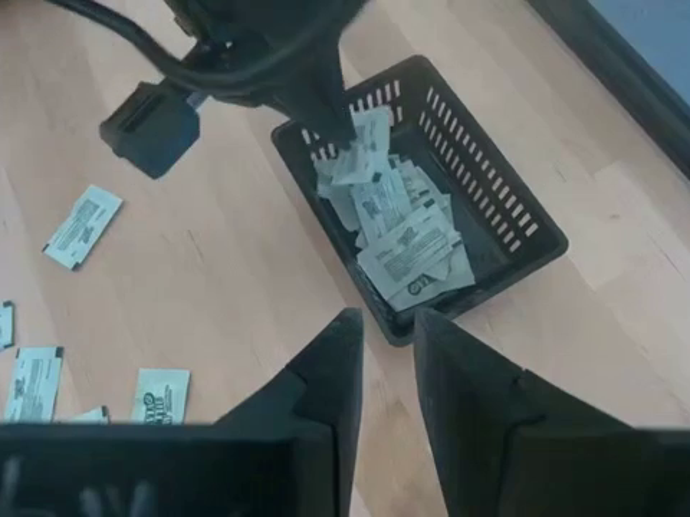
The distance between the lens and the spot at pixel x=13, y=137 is 38 centimeters.
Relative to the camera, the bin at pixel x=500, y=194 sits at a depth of 29 centimeters.
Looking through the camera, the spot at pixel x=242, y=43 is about 20 centimeters away.
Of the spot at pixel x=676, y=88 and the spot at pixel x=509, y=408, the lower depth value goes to the spot at pixel x=509, y=408.
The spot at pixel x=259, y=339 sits 31 centimeters from the camera.
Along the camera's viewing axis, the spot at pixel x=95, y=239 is 34 centimeters out.
